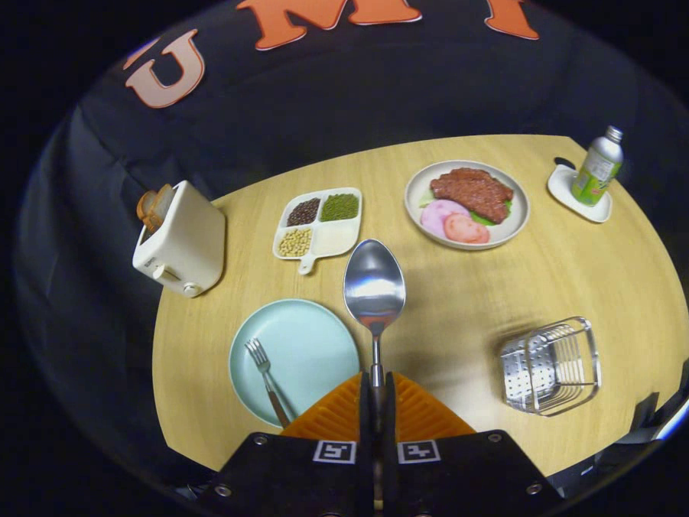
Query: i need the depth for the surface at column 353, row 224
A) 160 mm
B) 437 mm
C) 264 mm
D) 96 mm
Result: B
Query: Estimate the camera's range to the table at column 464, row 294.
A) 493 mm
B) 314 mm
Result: B
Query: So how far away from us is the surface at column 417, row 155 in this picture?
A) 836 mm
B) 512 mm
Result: B
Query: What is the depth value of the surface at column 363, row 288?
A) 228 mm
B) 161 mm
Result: B
